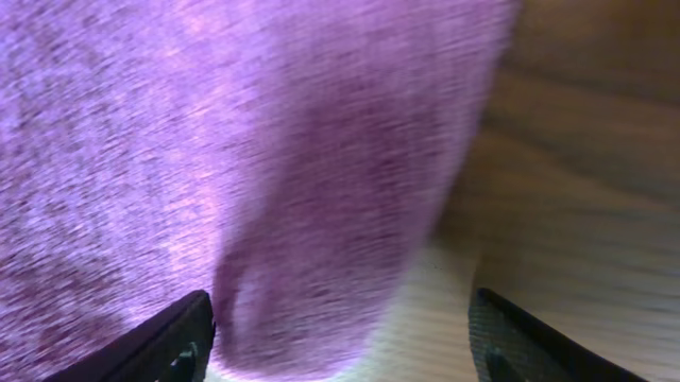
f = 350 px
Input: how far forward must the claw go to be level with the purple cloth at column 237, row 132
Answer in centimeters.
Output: 2 cm
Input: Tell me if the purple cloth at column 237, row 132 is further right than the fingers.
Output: nope
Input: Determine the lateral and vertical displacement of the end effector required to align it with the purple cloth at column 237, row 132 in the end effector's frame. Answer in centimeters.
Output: left by 3 cm, then up by 5 cm
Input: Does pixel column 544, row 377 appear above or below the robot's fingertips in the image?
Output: below
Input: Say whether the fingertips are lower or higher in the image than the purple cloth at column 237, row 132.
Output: lower
